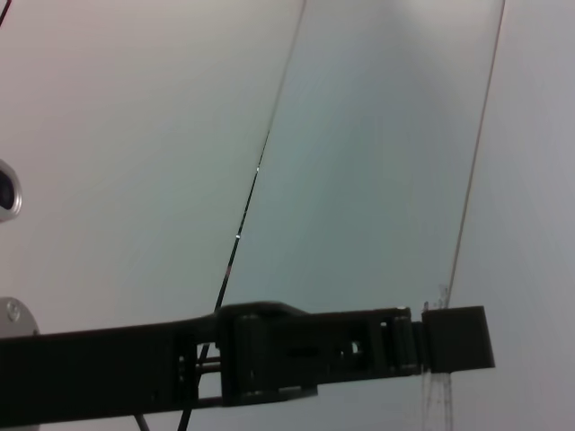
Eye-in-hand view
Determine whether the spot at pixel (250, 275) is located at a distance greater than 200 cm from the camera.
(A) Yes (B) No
B
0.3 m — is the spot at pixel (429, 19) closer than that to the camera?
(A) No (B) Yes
A
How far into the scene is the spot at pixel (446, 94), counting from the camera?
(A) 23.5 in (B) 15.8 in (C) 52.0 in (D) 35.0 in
A
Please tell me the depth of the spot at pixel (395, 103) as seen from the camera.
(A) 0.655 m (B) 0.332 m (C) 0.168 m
A
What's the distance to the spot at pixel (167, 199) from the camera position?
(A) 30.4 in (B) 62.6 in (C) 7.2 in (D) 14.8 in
A
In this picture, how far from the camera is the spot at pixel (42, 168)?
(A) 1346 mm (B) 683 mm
B
